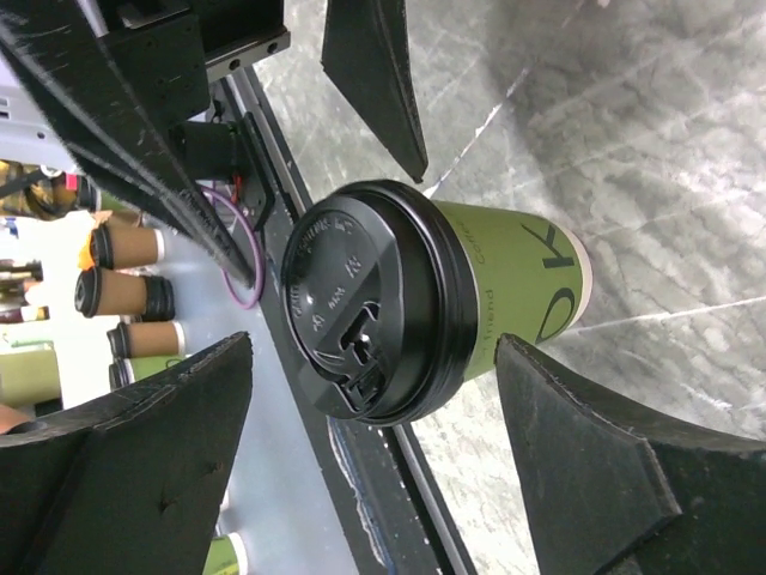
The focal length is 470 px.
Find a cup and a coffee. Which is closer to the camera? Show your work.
Cup: pixel (405, 286), depth: about 14.0 cm
Coffee: pixel (156, 338), depth: about 75.3 cm
Compare the depths: 14.0 < 75.3
Answer: cup
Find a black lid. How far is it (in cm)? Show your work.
Location: (89, 282)
Edges: (84, 316), (91, 268)
Size in the image = sqrt((91 - 84)^2 + (316 - 268)^2) = 49 px
Real size: about 7.7 cm
Depth = focal length * real size / size in the image = 470 * 7.7 / 49 = 73.9 cm
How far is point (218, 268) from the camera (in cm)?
61.9
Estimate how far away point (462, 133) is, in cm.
27.6
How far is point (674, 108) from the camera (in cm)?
18.7
